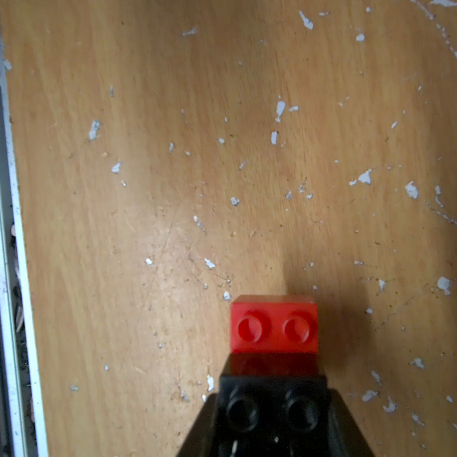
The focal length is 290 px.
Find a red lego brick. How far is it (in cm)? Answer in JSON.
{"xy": [274, 324], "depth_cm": 9.5}
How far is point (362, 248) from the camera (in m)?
0.157
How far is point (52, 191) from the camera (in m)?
0.172
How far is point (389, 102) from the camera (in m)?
0.158
